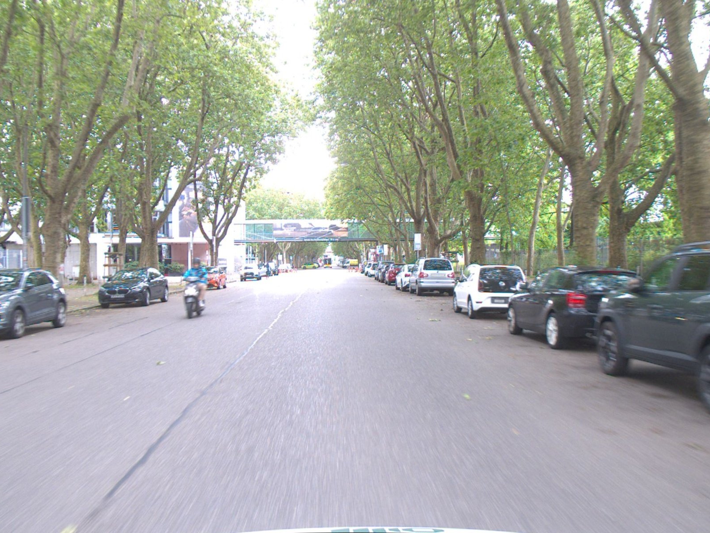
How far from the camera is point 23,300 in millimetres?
16485

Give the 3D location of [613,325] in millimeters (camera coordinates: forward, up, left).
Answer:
(9742, -765, -3508)

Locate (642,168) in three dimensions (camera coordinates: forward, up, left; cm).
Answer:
(3999, 520, -1603)

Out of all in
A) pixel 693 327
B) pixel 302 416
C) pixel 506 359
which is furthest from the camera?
pixel 506 359

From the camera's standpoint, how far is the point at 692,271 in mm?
7907

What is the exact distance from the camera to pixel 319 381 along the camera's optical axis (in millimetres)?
9125

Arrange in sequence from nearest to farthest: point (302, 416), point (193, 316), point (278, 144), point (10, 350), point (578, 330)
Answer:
1. point (302, 416)
2. point (578, 330)
3. point (10, 350)
4. point (193, 316)
5. point (278, 144)

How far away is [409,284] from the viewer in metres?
38.6

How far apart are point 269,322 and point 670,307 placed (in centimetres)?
1121

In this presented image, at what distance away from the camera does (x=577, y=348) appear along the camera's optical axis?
12.6 metres

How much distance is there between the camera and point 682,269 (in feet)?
26.9

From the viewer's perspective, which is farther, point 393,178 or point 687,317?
point 393,178

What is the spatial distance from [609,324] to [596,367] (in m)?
0.73

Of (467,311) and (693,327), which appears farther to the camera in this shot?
(467,311)

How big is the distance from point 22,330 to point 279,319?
6070mm

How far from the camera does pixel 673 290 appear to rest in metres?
8.20

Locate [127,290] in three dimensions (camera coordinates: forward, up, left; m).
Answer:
(26.76, -0.84, 8.52)

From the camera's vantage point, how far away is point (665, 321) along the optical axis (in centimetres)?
823

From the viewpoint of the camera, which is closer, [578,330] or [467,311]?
[578,330]

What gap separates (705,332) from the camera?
293 inches

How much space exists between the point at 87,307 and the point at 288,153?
3956cm

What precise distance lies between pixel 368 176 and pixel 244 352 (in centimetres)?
6508

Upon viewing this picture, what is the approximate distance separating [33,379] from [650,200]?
3256 centimetres
